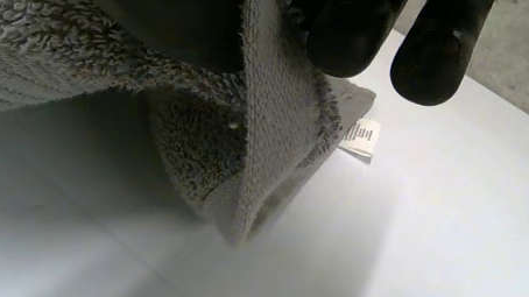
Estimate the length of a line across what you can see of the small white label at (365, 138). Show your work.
True span: about 2.1 cm
Endpoints: (348, 130), (375, 144)
Span in the image = sqrt((375 - 348)^2 + (144 - 130)^2) = 30 px
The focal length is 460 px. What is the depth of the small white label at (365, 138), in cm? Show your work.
Depth = focal length * true span / span in the image = 460 * 2.1 / 30 = 32.2 cm
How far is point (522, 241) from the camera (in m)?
0.308
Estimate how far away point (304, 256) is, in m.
0.206
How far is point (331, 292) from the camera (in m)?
0.197
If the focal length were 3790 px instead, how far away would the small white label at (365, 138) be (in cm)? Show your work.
Depth = focal length * true span / span in the image = 3790 * 2.1 / 30 = 265.3 cm
